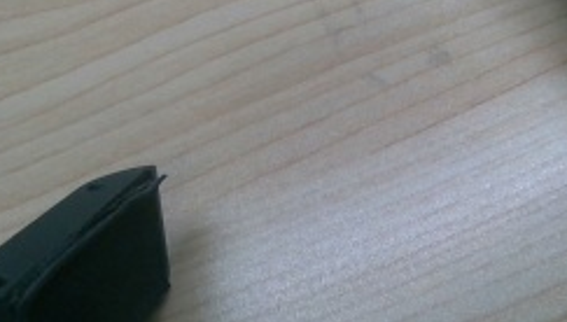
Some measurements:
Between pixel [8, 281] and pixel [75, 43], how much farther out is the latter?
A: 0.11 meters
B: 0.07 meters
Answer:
B
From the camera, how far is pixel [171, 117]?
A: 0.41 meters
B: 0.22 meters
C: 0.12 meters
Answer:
C
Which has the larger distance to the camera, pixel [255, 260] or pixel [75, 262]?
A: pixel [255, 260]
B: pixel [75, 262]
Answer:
A
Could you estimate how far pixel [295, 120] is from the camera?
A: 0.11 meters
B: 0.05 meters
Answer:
A
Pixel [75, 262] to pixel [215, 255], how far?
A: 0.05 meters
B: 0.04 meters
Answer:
B
